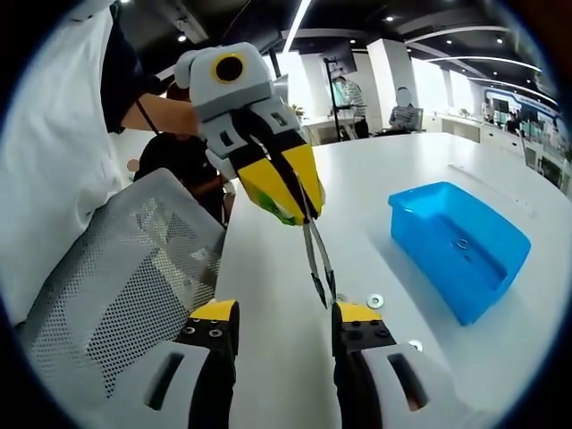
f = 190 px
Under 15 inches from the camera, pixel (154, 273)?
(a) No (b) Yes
(b)
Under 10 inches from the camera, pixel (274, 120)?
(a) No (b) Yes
(b)
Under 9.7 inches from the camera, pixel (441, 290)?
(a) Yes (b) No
(a)
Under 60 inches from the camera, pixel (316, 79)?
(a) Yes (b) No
(b)
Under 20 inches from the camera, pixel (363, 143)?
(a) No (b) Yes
(a)
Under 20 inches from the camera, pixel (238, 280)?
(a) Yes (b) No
(a)
